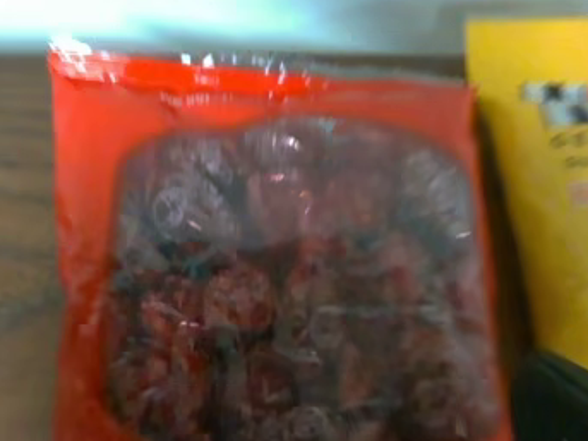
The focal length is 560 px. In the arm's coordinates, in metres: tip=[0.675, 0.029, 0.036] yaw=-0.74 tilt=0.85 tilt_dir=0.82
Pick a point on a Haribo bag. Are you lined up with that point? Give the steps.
Haribo bag: at (280, 376)
Going straight down, the gripper lands at: (230, 398)
Offset right in the picture ≈ 0.010 m
Offset up in the picture ≈ 0.004 m
Picture right, in the arm's axes = (cos(yaw), sin(yaw)) = (cos(-0.74), sin(-0.74)) = (0.738, -0.674)
Picture up, in the arm's axes = (-sin(yaw), cos(yaw)) = (0.674, 0.738)
Move = offset right × picture right + offset up × picture up = 0.010 × (0.738, -0.674) + 0.004 × (0.674, 0.738) = (0.010, -0.004) m
Target = tip + move = (0.675, 0.029) + (0.010, -0.004) = (0.685, 0.025) m
Length of the move = √(0.010² + (-0.004)²) = 0.011 m
Lined up (within 0.02 m)? 0.011 < 0.02, so yes
